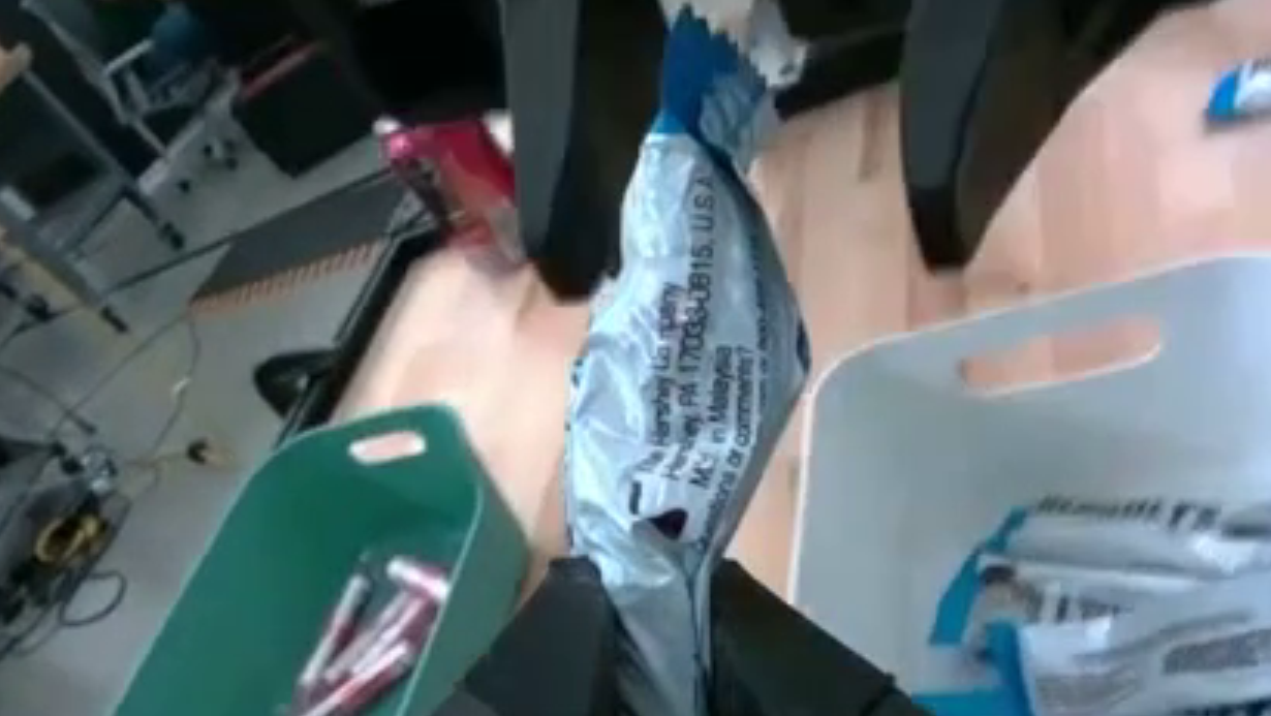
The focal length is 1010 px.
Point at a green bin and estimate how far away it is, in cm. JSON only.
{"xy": [237, 633], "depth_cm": 47.6}
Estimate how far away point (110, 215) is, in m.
4.856
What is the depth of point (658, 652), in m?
0.090
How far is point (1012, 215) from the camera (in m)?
0.447
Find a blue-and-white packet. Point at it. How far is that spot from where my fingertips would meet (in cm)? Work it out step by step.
Where the fingertips would meet: pixel (641, 603), depth: about 11.0 cm
Blue-and-white packet: pixel (680, 392), depth: about 9.5 cm
Forward = object depth - fingertip depth = 9.5 - 11.0 = -1.5 cm
Right of the fingertips: about 0.2 cm
Down from the fingertips: about -2.2 cm
Distance = sqrt(forward^2 + right^2 + down^2) = sqrt((-1.5)^2 + 0.2^2 + (-2.2)^2) = 2.7 cm
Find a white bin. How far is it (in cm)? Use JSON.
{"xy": [1160, 327], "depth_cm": 28.4}
